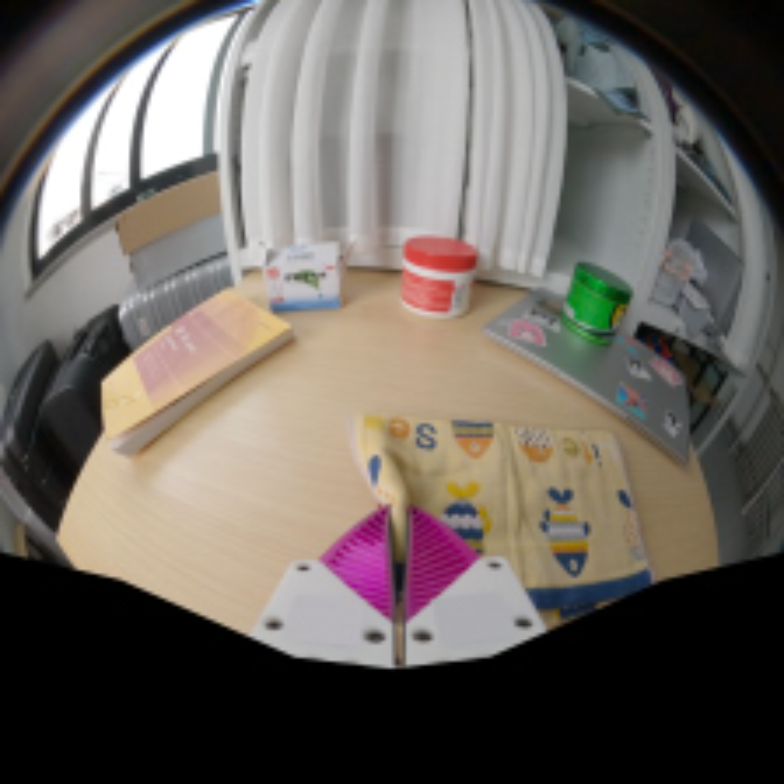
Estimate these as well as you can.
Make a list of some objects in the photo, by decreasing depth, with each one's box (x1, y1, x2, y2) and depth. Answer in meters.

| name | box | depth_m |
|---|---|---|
| silver suitcase | [119, 256, 234, 350] | 0.550 |
| small white box | [262, 242, 346, 312] | 0.366 |
| white jar with red lid | [402, 238, 476, 318] | 0.344 |
| green can | [564, 262, 634, 343] | 0.311 |
| yellow book | [102, 287, 294, 455] | 0.298 |
| gray laptop | [483, 290, 690, 466] | 0.294 |

